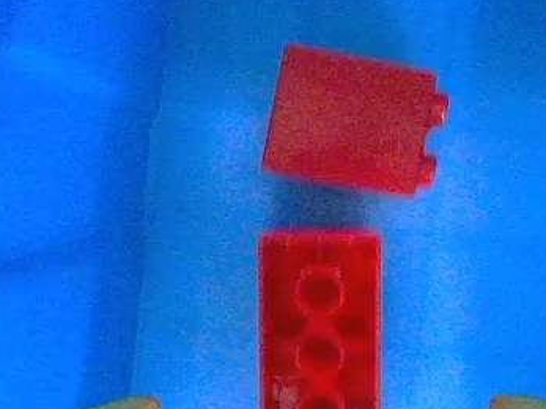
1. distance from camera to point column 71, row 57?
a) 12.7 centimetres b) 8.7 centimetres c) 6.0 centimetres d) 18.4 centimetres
a) 12.7 centimetres
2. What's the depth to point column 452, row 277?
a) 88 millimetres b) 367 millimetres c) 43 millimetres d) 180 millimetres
d) 180 millimetres
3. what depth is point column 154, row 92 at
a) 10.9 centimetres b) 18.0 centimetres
b) 18.0 centimetres
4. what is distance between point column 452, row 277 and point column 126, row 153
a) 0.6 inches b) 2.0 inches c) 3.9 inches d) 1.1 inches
c) 3.9 inches
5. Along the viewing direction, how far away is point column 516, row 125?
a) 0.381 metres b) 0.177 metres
b) 0.177 metres
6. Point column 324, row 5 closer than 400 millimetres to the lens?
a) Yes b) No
a) Yes
